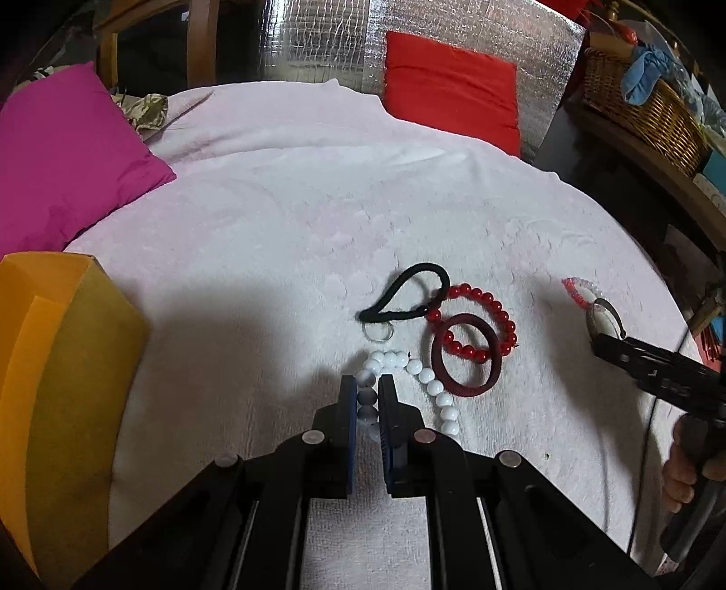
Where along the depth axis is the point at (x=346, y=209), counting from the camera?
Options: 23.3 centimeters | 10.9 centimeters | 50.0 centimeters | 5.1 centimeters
23.3 centimeters
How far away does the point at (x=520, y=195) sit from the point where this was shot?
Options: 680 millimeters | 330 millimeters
330 millimeters
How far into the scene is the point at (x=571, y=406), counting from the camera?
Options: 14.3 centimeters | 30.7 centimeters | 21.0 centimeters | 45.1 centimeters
14.3 centimeters
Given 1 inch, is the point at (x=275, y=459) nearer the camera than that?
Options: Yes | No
No
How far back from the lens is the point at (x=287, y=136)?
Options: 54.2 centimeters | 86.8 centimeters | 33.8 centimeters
33.8 centimeters
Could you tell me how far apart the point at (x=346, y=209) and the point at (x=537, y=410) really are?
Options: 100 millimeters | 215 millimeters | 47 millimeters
215 millimeters
